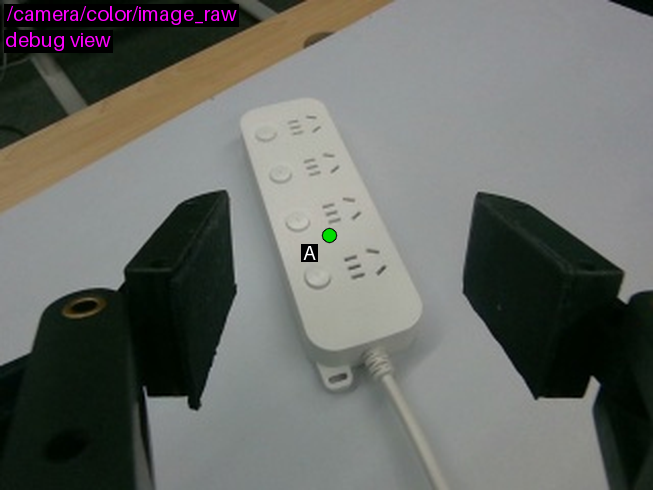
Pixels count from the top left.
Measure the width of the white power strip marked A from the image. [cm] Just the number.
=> 6.9
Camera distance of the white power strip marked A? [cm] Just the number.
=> 27.4
